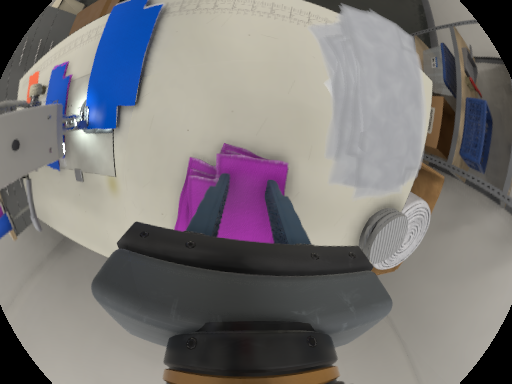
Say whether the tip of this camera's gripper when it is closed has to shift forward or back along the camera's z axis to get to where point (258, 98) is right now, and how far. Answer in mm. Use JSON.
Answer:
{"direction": "back", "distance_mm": 27}

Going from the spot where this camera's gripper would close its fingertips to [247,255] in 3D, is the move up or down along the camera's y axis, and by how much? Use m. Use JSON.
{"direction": "down", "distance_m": 0.035}

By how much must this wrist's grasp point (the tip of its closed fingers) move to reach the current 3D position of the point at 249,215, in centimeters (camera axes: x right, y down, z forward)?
(0.1, 4.0, 1.8)

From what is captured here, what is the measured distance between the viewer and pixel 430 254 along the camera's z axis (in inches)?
30.92

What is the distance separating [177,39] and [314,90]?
0.635 feet

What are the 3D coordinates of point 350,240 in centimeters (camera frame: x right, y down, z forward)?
(18.2, 9.3, 28.1)

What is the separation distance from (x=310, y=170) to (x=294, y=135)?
5.3cm

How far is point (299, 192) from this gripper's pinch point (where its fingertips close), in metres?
0.08

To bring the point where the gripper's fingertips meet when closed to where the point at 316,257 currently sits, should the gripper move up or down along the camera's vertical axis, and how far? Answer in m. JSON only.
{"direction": "down", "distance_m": 0.039}

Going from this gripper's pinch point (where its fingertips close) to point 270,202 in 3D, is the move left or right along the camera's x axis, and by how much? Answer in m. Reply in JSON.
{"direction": "right", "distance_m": 0.025}

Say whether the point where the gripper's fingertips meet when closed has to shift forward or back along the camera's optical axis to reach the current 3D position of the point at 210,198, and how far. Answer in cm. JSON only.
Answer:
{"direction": "back", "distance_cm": 7.4}

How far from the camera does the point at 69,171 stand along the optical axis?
0.633ft

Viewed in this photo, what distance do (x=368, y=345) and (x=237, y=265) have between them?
1.71 metres

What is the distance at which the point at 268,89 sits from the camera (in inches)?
6.96

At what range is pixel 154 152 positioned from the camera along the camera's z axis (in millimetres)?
200

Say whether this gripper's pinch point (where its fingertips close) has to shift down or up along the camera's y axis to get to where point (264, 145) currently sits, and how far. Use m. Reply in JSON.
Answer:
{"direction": "up", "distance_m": 0.050}

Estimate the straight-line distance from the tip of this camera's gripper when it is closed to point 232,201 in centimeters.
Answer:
3.0

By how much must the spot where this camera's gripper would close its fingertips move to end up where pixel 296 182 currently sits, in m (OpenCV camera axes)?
(0.066, -0.005, 0.020)

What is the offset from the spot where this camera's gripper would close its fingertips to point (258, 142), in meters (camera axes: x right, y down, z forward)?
(0.013, -0.054, -0.004)

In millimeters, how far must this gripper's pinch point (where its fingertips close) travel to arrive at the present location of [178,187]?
101
